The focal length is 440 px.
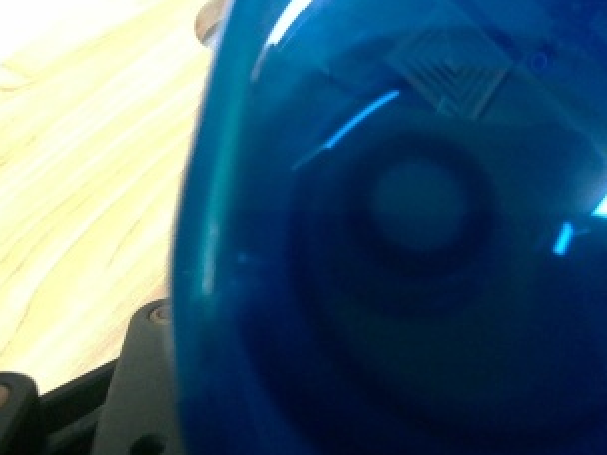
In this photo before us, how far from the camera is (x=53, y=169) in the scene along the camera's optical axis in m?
0.23

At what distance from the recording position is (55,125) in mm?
237

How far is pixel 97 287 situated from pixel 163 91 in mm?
113

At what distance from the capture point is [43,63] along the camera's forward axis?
0.25 metres

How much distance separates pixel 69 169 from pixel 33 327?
0.08 m

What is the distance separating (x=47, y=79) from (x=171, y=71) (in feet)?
0.23

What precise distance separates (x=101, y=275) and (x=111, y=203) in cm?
3.7

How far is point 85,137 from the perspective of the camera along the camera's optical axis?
234 mm

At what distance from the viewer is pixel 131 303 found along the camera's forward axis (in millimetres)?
199

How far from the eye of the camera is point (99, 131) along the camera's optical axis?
23.5 centimetres

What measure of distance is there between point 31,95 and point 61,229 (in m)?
0.09

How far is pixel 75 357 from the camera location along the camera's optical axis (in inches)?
7.50

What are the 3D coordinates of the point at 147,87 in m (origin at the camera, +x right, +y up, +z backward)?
(-0.088, 0.079, -0.245)

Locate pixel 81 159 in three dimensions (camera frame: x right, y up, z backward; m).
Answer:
(-0.116, 0.036, -0.228)

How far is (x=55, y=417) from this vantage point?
0.213 ft

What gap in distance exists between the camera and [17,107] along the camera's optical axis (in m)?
0.24

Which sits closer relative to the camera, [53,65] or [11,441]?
[11,441]

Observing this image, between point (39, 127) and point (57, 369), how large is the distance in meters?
0.13

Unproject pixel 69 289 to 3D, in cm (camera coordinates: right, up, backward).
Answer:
(-10.8, -2.9, -20.2)
